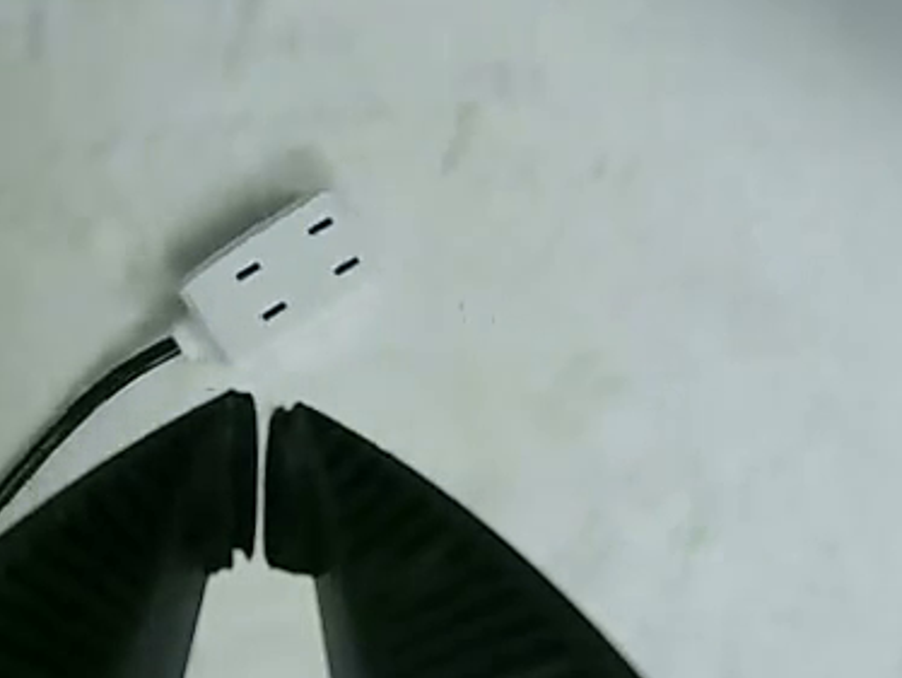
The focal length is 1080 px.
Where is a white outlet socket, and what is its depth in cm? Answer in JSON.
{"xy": [280, 288], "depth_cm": 28.4}
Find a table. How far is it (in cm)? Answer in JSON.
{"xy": [686, 199], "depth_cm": 29.3}
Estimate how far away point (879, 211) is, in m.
0.296
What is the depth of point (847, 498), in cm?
29.5
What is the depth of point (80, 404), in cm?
28.2
